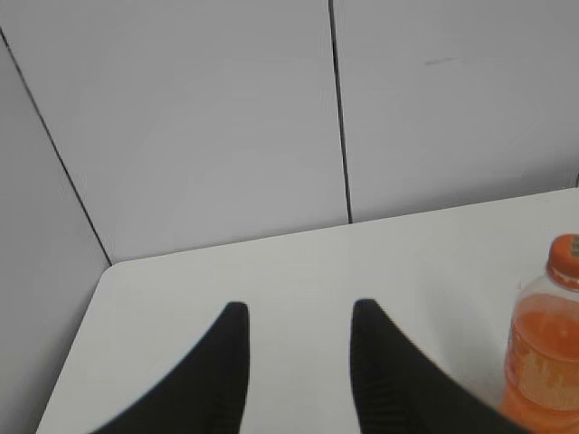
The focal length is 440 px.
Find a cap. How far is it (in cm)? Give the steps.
Position in the image: (564, 259)
Edge pixels: (562, 235), (562, 287)
Size in pixels = 287 − 235 = 52 px
Physical size ≈ 3.3 cm
Depth = focal length × physical size ÷ size in pixels = 440 × 3.3 ÷ 52 = 27.9 cm
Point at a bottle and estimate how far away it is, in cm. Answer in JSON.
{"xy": [544, 344], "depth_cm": 29.7}
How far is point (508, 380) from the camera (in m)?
0.34
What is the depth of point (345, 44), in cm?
57.8
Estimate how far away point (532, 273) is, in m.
0.57
